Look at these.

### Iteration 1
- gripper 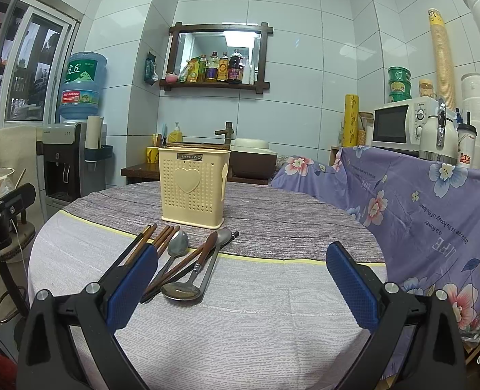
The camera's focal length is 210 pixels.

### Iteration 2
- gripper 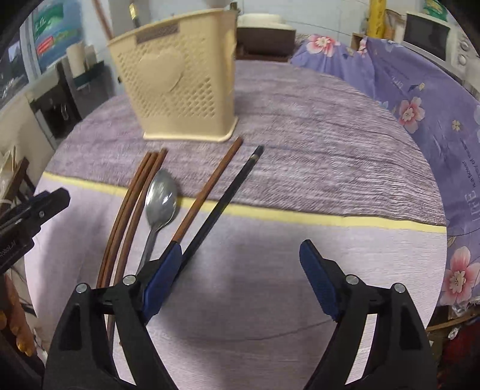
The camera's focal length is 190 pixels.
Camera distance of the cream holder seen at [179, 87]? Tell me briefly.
16.6 cm from the camera.
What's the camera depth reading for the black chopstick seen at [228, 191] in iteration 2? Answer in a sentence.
The black chopstick seen at [228, 191] in iteration 2 sits about 17.2 cm away.
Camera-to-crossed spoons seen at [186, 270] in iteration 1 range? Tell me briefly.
Around 27.1 cm.
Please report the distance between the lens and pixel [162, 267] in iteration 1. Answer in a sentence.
I'd estimate 27.6 cm.
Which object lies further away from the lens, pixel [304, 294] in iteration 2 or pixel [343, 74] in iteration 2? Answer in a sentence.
Pixel [343, 74] in iteration 2 is farther.
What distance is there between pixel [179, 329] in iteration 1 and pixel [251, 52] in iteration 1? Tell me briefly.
Looks like 159.3 cm.
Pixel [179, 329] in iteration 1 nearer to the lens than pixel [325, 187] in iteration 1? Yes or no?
yes
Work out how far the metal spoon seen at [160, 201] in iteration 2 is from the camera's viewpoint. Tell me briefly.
Depth: 14.9 cm.
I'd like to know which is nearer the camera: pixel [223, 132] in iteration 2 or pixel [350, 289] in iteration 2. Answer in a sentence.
Pixel [350, 289] in iteration 2 is closer.
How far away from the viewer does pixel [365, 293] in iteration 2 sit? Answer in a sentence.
That's 5.8 cm.
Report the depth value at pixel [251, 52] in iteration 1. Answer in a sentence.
It's 125.3 cm away.
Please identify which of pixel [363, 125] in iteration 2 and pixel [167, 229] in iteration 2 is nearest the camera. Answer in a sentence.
I'd say pixel [167, 229] in iteration 2.
